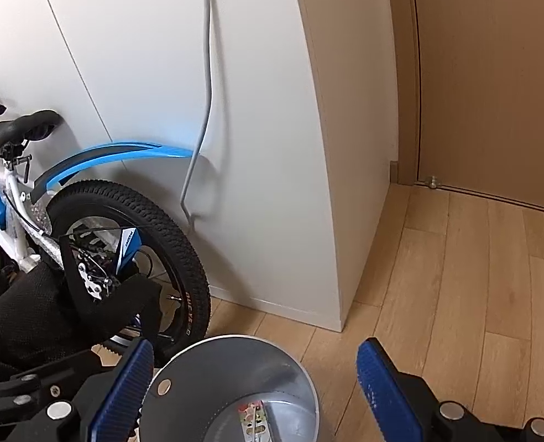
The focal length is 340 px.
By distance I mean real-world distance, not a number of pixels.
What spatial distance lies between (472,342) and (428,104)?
60.2 cm

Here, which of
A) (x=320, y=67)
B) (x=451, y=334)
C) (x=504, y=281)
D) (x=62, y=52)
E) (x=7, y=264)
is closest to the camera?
(x=320, y=67)

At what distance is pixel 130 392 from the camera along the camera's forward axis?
85 millimetres

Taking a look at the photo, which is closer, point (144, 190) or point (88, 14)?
point (88, 14)

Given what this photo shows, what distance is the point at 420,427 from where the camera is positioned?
0.066m

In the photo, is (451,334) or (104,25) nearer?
(104,25)

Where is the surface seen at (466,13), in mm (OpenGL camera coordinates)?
(458, 501, -593)

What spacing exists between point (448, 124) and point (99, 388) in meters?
0.968

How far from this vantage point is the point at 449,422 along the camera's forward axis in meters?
0.065

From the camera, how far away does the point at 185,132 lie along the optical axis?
1.575 feet

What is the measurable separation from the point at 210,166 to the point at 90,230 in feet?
1.197

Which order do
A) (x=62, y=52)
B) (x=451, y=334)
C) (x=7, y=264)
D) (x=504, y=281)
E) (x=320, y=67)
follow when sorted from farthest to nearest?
(x=7, y=264), (x=504, y=281), (x=451, y=334), (x=62, y=52), (x=320, y=67)

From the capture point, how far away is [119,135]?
0.546 metres

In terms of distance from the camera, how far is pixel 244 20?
12.80 inches

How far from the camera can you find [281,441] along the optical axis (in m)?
0.498

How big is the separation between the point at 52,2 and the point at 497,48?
3.007ft

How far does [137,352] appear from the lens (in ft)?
0.324

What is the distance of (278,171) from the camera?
0.463 metres

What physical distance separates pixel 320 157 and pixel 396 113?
56.7 centimetres

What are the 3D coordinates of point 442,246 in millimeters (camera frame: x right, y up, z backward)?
(438, -56, -800)

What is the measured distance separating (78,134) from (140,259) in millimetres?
319

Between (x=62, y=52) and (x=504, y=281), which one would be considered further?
(x=504, y=281)

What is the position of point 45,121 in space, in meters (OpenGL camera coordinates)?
(-0.437, 0.208, -0.540)
